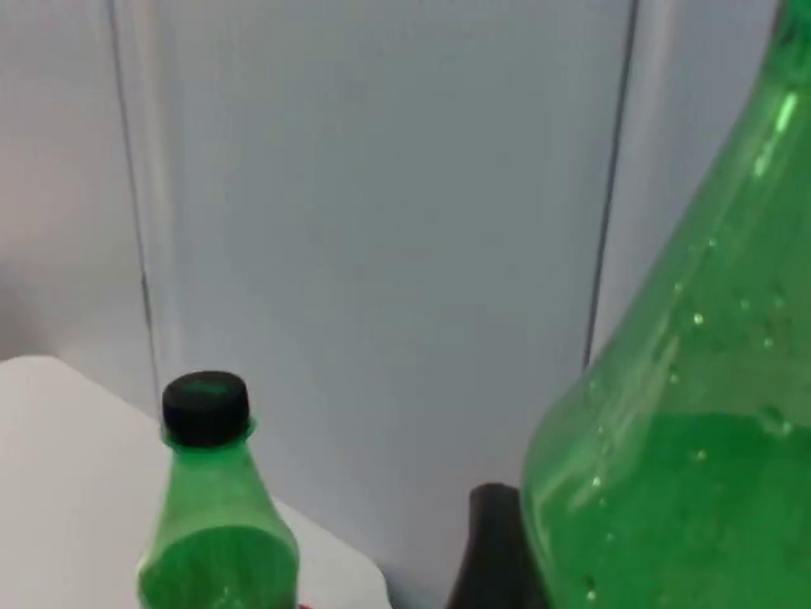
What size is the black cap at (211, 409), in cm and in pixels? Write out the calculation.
True span ≈ 2.9 cm
Edges: (162, 409), (249, 409)
Span in pixels = 249 − 162 = 87 px
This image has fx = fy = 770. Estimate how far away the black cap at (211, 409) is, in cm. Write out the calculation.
Depth = focal length × true span / span in pixels = 770 × 2.9 / 87 = 25.7 cm
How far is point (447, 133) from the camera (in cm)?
39.8
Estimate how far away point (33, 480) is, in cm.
63.8
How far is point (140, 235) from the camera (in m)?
0.62
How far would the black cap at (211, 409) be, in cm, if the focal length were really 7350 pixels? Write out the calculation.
Depth = focal length × true span / span in pixels = 7350 × 2.9 / 87 = 245.0 cm
